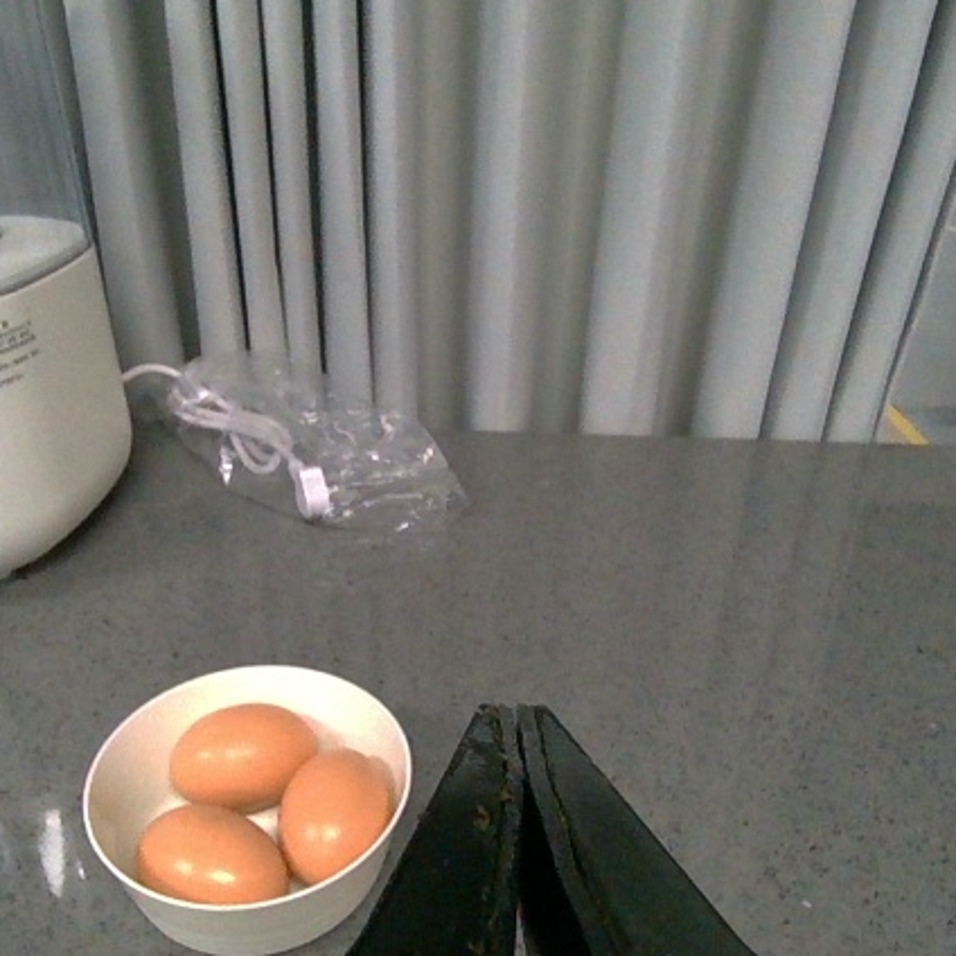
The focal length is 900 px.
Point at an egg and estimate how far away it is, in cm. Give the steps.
Position in the image: (240, 754)
Opposite edges: (170, 757), (310, 757)
Size in the image = 310 - 170 = 140 px
Actual size ≈ 5.6 cm
Distance = focal length · actual size / size in the image = 900 · 5.6 / 140 = 36.0 cm
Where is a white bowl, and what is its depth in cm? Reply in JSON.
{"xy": [129, 790], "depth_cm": 34.6}
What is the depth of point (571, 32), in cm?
60.0
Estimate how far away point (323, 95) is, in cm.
60.0
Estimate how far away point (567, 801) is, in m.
0.081
